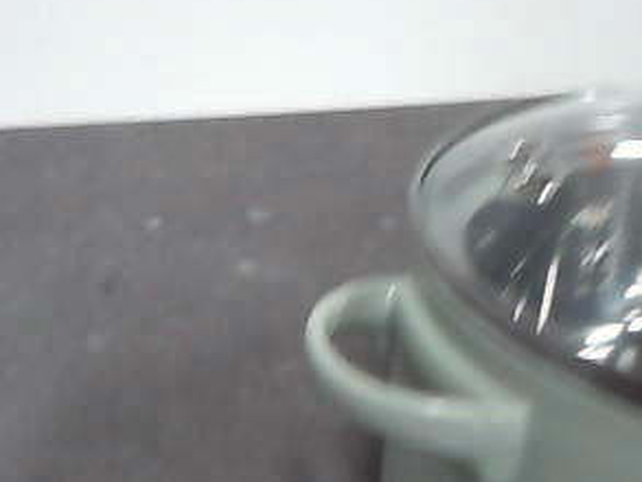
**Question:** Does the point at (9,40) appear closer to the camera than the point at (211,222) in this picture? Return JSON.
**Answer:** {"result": false}

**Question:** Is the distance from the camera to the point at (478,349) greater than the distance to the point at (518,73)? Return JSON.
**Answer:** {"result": false}

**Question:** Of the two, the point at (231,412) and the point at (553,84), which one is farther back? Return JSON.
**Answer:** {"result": "point at (553,84)"}

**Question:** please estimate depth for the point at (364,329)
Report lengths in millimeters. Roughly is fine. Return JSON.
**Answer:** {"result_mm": 280}

